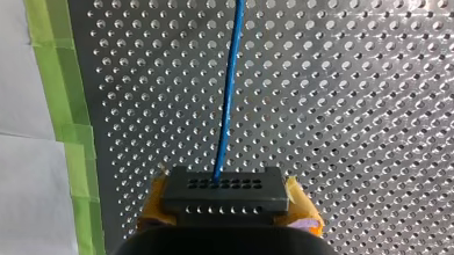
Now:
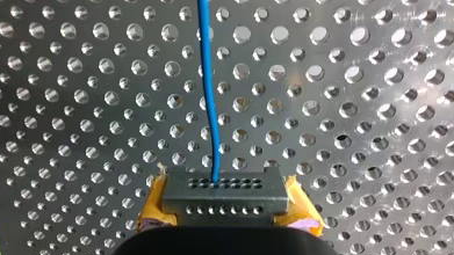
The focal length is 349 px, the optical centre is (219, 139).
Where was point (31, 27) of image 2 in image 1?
[143, 95]
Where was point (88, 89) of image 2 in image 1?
[169, 125]
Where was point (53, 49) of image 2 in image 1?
[153, 105]
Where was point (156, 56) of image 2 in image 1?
[205, 109]
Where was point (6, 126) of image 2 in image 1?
[119, 145]
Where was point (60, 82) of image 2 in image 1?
[154, 122]
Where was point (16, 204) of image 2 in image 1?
[117, 189]
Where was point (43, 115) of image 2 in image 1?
[142, 138]
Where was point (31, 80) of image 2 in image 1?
[138, 121]
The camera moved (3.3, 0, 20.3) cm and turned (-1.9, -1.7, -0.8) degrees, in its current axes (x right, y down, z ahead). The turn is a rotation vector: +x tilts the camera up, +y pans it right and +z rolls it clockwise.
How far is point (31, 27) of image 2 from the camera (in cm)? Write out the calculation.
In image 1: (143, 95)
Lens distortion: small
With the camera's turn undone = (143, 95) rotated by (1.9, 1.7, 0.8) degrees = (154, 83)
Shift in x = 154 - 31 = 123 px
Pixels from centre = 154 - 219 = -65 px
Depth = (focal length * move right - pixels from centre * move ahead) / shift = (349 * 3.3 - (-65) * 20.3) / 123 = (1151.7 - (-1319.5)) / 123 = 2471.2 / 123 = 20.1 cm
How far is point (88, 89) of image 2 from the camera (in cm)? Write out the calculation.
In image 1: (169, 125)
Lens distortion: small
With the camera's turn undone = (169, 125) rotated by (1.9, 1.7, 0.8) degrees = (180, 113)
Shift in x = 180 - 88 = 92 px
Pixels from centre = 180 - 219 = -39 px
Depth = (focal length * move right - pixels from centre * move ahead) / shift = (349 * 3.3 - (-39) * 20.3) / 92 = (1151.7 - (-791.7)) / 92 = 1943.4 / 92 = 21.1 cm
